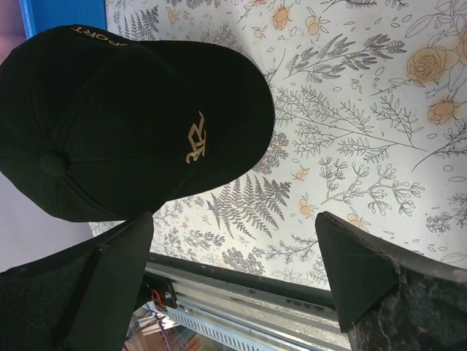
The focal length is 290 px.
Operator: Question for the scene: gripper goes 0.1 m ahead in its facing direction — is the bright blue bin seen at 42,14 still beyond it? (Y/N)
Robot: Y
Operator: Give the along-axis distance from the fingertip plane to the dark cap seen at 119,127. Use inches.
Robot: 2.9
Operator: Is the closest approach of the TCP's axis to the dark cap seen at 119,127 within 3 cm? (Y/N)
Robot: N
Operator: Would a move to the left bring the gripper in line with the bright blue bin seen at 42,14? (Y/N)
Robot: Y
